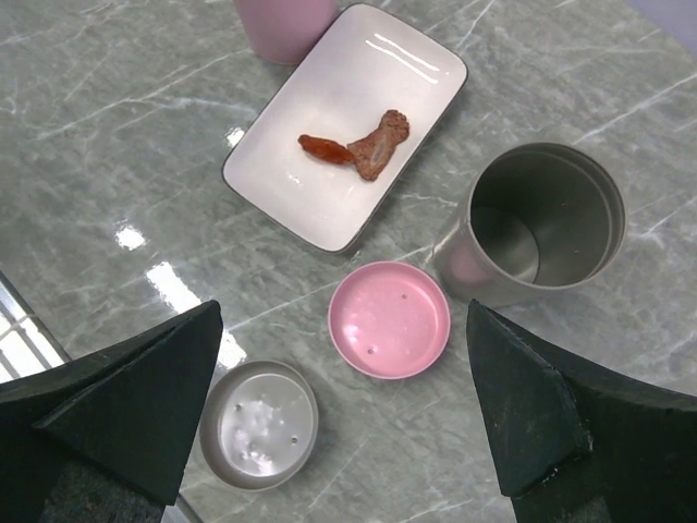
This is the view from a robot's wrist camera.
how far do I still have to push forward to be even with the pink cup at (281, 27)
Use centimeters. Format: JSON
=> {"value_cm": 36.8}
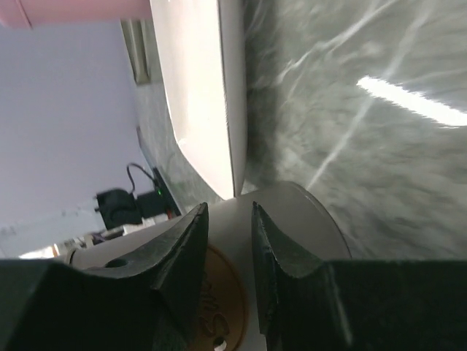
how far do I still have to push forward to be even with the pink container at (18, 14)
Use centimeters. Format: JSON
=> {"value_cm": 18.6}
